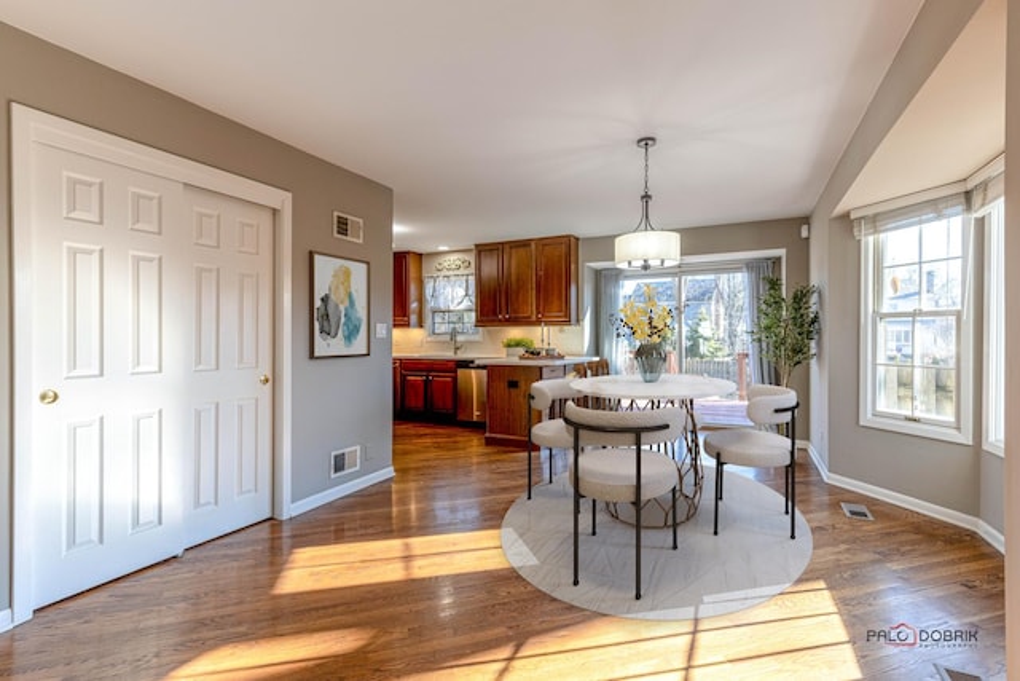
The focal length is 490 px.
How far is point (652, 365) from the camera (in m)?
3.168
